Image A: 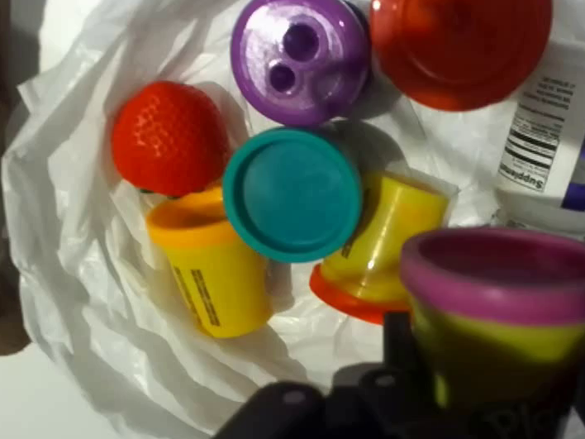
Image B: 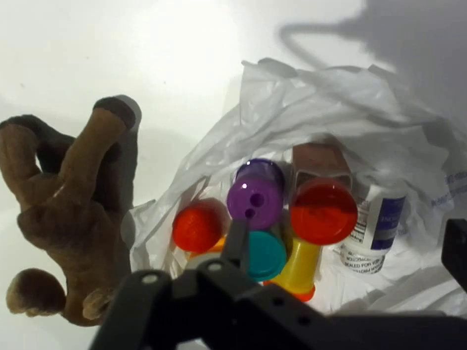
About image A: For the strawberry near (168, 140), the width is four centimetres.
